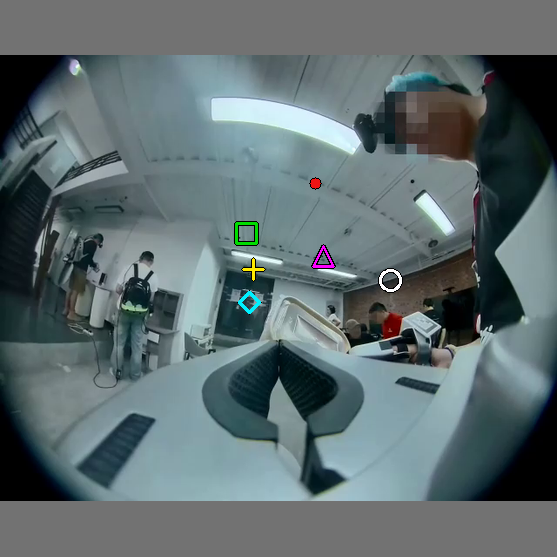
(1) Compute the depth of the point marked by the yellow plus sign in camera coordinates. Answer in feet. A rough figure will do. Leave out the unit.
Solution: 17
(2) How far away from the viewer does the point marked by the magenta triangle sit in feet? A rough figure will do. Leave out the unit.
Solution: 13
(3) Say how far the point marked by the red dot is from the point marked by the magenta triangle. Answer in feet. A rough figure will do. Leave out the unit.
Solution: 8
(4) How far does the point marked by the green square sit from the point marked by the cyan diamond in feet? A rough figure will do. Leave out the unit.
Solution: 10
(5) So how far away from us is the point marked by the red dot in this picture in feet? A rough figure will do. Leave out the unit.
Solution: 6
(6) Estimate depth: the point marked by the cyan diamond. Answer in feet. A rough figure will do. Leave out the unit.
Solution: 18
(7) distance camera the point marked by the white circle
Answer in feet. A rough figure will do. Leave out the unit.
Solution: 13
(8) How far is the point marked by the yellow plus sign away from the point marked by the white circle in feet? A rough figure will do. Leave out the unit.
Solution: 17
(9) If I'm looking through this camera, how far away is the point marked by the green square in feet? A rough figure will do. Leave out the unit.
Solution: 11
